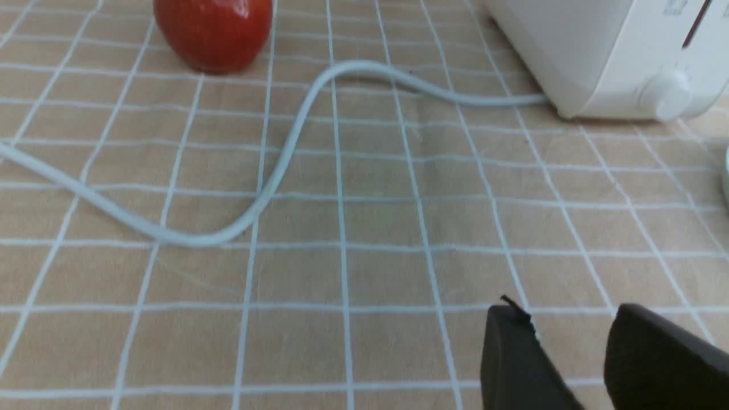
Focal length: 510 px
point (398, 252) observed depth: 25.0cm
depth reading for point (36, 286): 21.4cm
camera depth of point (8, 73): 31.4cm
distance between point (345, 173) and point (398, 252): 6.3cm
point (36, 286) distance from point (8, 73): 17.3cm
